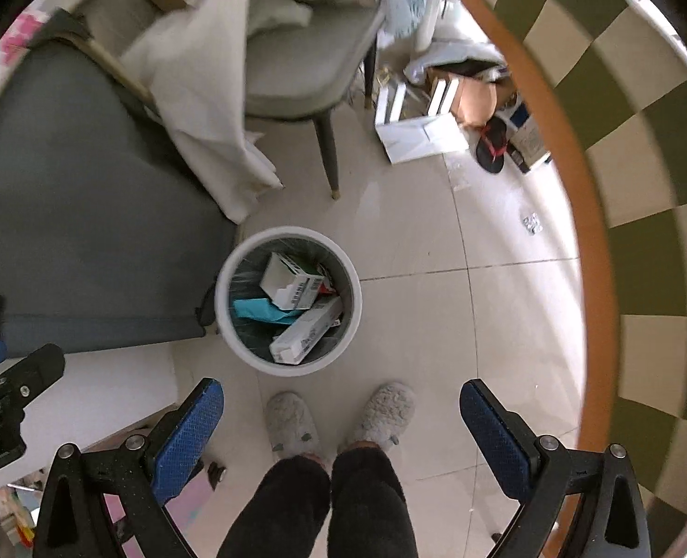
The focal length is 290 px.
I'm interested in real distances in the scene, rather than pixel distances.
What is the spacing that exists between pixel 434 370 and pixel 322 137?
59.3cm

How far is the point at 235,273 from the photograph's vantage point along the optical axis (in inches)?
18.94

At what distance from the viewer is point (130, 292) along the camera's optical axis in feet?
1.258

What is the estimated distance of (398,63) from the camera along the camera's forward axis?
2.426 ft

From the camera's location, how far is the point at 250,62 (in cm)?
32.2

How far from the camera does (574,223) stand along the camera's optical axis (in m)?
0.199

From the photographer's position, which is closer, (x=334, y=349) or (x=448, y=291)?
(x=334, y=349)

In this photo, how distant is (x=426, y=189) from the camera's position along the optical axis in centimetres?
73.0

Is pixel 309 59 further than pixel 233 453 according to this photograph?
No

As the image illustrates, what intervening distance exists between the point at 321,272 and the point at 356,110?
0.544 meters

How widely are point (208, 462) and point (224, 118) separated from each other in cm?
84.8

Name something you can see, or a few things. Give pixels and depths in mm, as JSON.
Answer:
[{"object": "bin", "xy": [288, 300], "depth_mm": 502}]

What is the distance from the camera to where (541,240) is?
70.3 cm

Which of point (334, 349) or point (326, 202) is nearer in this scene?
point (334, 349)

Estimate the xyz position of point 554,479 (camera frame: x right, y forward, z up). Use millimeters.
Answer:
(56, 45, -51)

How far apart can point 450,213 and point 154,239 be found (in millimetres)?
692

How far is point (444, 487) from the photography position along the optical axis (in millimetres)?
640

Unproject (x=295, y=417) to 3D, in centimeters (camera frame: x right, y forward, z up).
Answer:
(-11.4, 61.8, -32.6)
